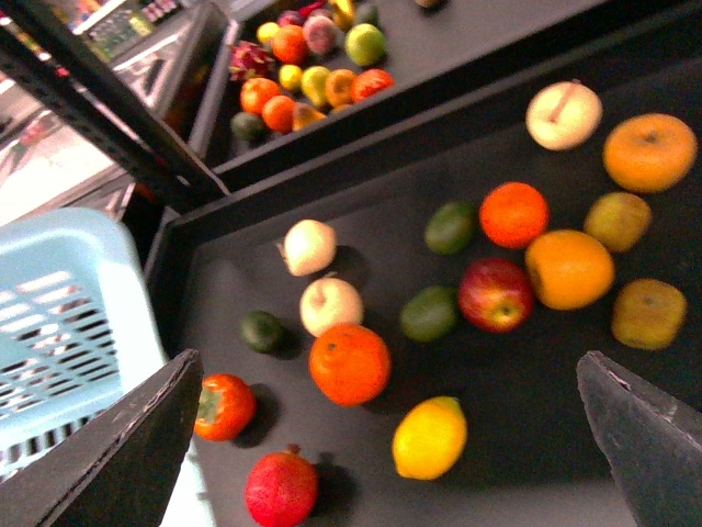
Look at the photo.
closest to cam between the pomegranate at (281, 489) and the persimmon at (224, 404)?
pomegranate
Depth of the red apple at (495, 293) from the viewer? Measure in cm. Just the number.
46.7
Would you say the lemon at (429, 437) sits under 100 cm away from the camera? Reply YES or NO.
YES
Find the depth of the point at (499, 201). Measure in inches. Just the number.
20.8
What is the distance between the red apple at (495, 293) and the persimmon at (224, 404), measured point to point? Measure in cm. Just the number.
36.9
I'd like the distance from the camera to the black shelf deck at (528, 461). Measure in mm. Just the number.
425
